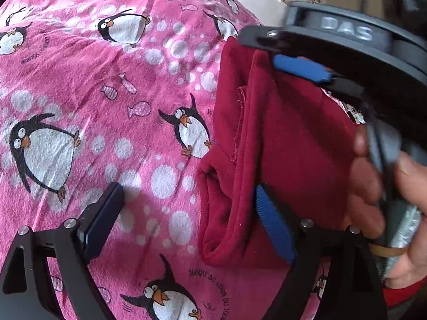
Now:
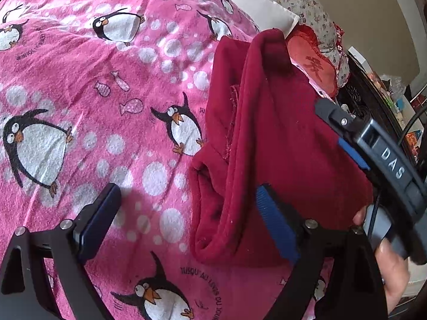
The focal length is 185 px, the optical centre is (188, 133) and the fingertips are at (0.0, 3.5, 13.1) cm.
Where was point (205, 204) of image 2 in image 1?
[213, 206]
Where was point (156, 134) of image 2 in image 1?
[164, 137]
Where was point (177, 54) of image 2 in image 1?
[184, 55]
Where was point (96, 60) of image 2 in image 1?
[102, 62]
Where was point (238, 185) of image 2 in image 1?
[245, 187]
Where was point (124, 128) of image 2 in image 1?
[132, 131]
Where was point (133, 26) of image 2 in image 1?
[139, 27]
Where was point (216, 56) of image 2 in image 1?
[223, 57]
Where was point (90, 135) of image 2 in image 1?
[98, 139]
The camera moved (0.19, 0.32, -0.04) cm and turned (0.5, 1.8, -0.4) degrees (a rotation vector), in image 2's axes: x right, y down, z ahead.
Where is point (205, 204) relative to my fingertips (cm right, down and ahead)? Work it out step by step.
In image 1: (213, 206)
Lens distortion: small
Without the rotation = (213, 206) rotated by (-0.5, -1.8, 0.4) degrees = (207, 208)
Disparity in y = 208 − 204 = 4 px, too small to triangulate
Depth by eye ≈ 12.6 cm
Right of the camera ≈ 1.2 cm
Down from the camera ≈ 5.1 cm
Offset = (right, down, depth) − fingertips = (1.2, 5.1, 12.6) − (0.0, 3.5, 13.1) = (1.2, 1.6, -0.5) cm
If I closed now, would that point be between the fingertips? maybe
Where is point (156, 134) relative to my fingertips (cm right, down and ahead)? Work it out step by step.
In image 1: (164, 137)
Lens distortion: small
Without the rotation = (164, 137) rotated by (-0.5, -1.8, 0.4) degrees = (158, 138)
Disparity in y = 138 − 134 = 4 px, too small to triangulate
Depth by eye ≈ 14.2 cm
Right of the camera = (x − centre x) × depth ÷ focal length = (156 − 188) × 14.2 ÷ 185 = -2.5 cm
Down from the camera = (y − centre y) × depth ÷ focal length = (134 − 133) × 14.2 ÷ 185 = 0.1 cm
Offset = (right, down, depth) − fingertips = (-2.5, 0.1, 14.2) − (0.0, 3.5, 13.1) = (-2.5, -3.4, 1.1) cm
If I closed now, would that point be between the fingertips? no
